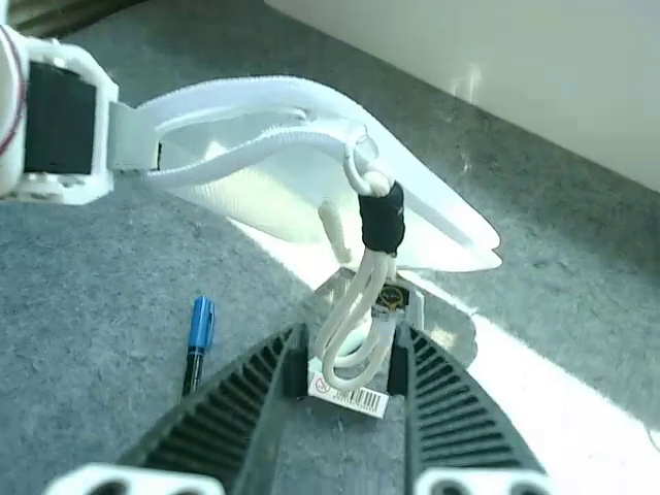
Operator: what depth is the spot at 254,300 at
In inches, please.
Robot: 14.2
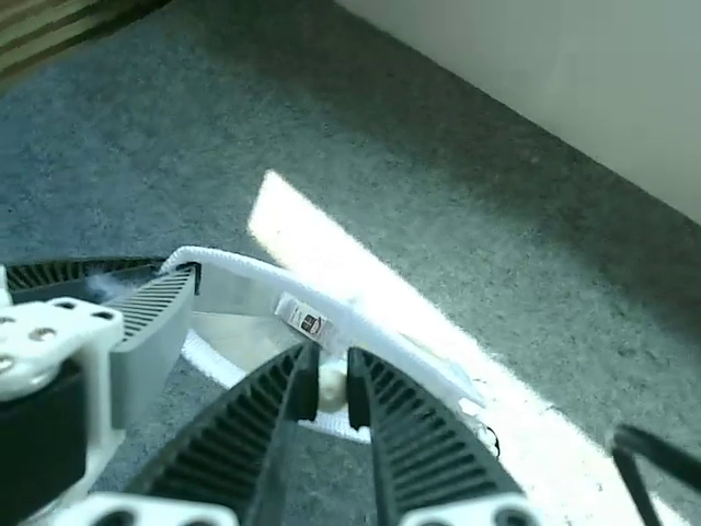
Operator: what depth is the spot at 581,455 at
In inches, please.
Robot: 12.9
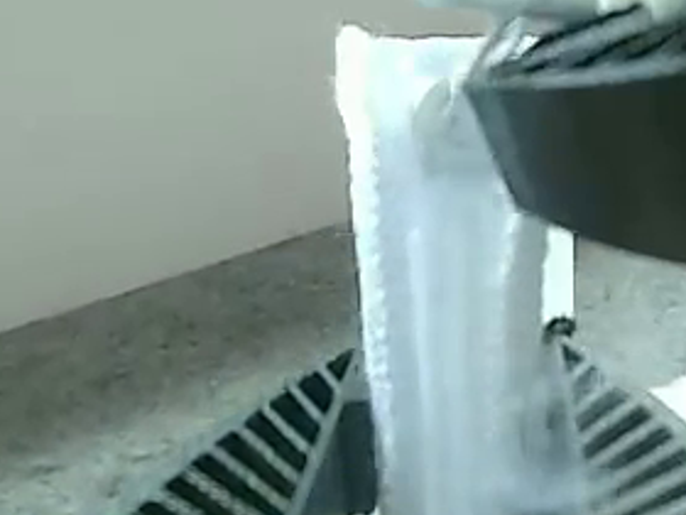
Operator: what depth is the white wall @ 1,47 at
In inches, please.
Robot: 18.8
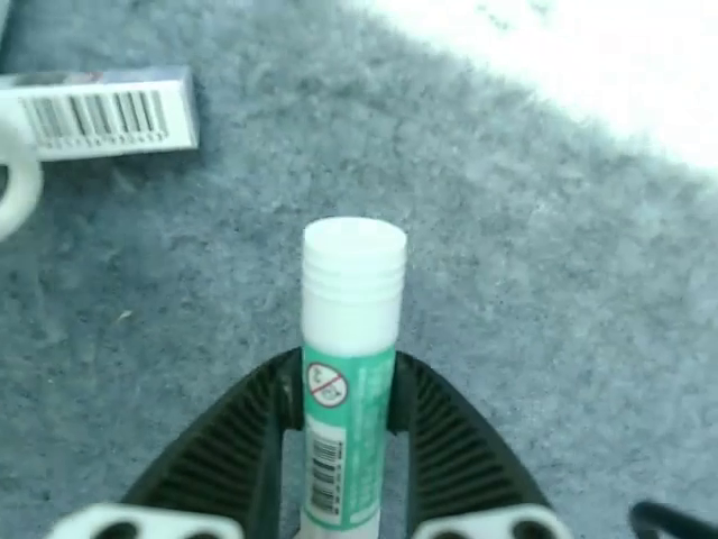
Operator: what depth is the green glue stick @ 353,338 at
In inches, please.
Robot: 4.2
